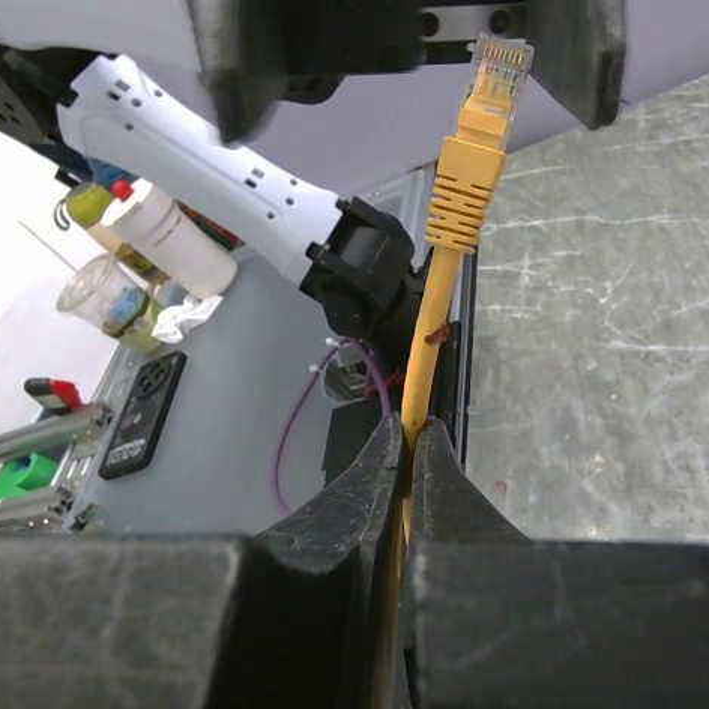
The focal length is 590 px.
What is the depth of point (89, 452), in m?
0.747
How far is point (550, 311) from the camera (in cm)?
50.4
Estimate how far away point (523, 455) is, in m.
0.435
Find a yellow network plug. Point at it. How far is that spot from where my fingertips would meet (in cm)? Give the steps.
Where the fingertips would meet: at (411, 430), depth ≈ 14.9 cm
Yellow network plug: at (473, 156), depth ≈ 12.0 cm
Forward = object depth - fingertip depth = 12.0 - 14.9 = -2.9 cm
Right of the fingertips ≈ 1.4 cm
Down from the fingertips ≈ -5.9 cm
Total distance = sqrt(forward^2 + right^2 + down^2) = sqrt((-2.9)^2 + 1.4^2 + (-5.9)^2) = 6.7 cm
